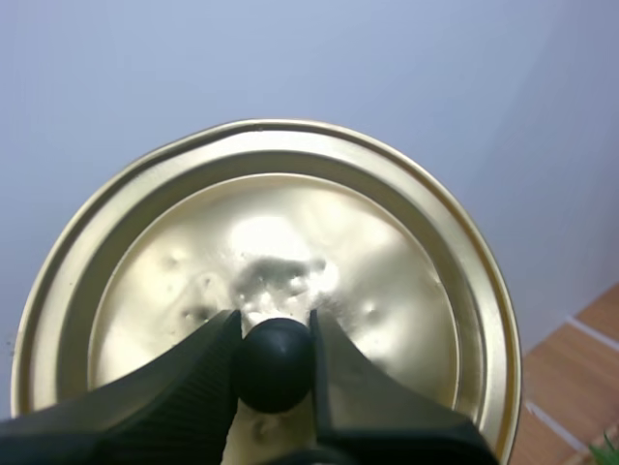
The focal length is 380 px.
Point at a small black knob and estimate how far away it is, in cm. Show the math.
Pixel: (274, 358)
Endpoints: (272, 319), (272, 413)
Span in pixels = 413 - 319 = 94 px
Physical span: about 2.9 cm
Depth = focal length * physical span / span in pixels = 380 * 2.9 / 94 = 11.7 cm
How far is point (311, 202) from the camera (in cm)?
14.9
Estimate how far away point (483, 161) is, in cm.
43.7
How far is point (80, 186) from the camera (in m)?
0.27
